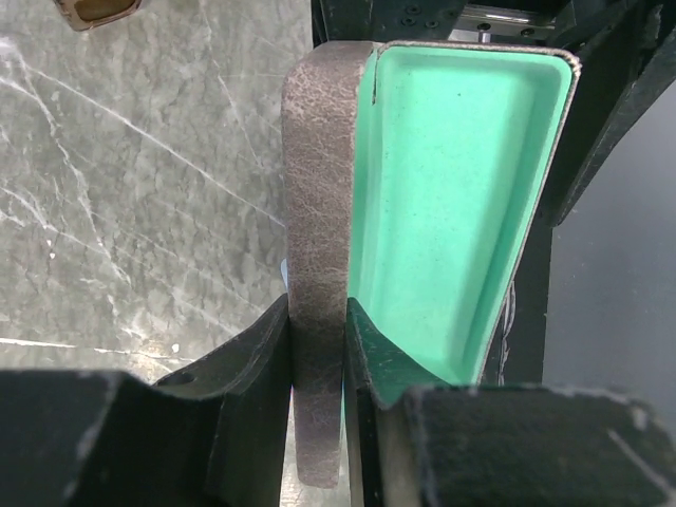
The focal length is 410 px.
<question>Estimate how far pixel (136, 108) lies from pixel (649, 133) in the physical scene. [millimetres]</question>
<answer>Somewhere around 603 mm.</answer>
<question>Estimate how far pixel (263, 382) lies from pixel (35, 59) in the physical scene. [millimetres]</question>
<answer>Somewhere around 389 mm.</answer>
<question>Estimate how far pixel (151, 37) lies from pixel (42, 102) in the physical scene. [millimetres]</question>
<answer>Somewhere around 107 mm.</answer>
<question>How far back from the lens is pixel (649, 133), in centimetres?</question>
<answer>Maybe 52.8 cm.</answer>
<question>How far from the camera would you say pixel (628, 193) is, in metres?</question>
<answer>Its depth is about 0.508 m.</answer>
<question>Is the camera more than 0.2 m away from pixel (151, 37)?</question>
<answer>Yes.</answer>
